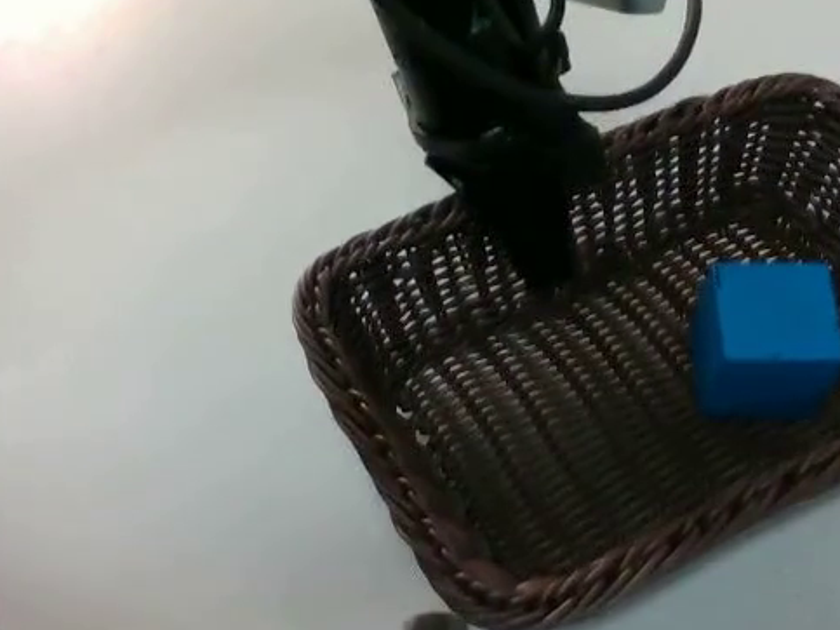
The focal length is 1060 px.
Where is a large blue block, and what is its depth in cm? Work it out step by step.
Position in the image: (769, 341)
Edge pixels: (768, 261), (768, 418)
Apparent span = 418 - 261 = 157 px
Physical span ≈ 7.3 cm
Distance = focal length * physical span / apparent span = 1060 * 7.3 / 157 = 49.3 cm
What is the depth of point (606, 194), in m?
0.520
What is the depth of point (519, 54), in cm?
40.3
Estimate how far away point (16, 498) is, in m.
0.488
